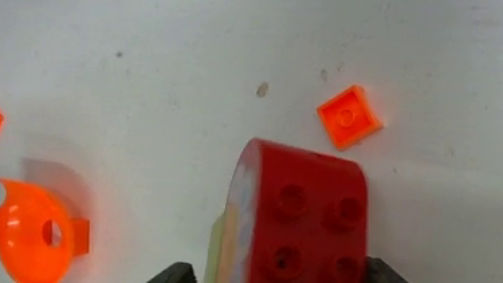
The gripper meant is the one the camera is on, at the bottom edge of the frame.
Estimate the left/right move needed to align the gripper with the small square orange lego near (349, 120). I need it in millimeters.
Right 23 millimeters
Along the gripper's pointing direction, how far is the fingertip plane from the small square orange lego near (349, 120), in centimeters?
5.6 centimeters
